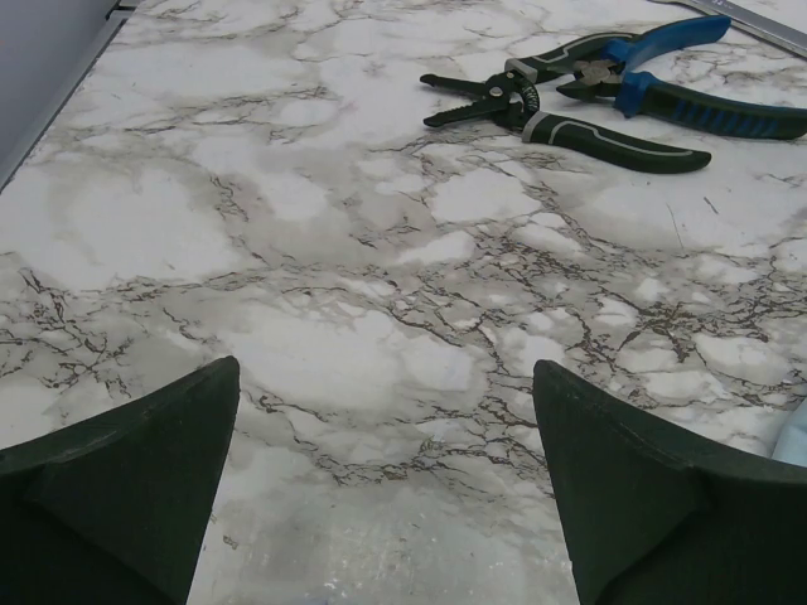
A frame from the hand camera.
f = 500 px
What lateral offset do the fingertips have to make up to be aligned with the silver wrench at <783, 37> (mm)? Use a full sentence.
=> I need to move sideways to line up with the silver wrench at <783, 37>, and the move is 273 mm right.
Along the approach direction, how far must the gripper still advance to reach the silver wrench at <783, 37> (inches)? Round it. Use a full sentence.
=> Depth-wise, along the approach, the silver wrench at <783, 37> lies in front of the fingers by 11 in.
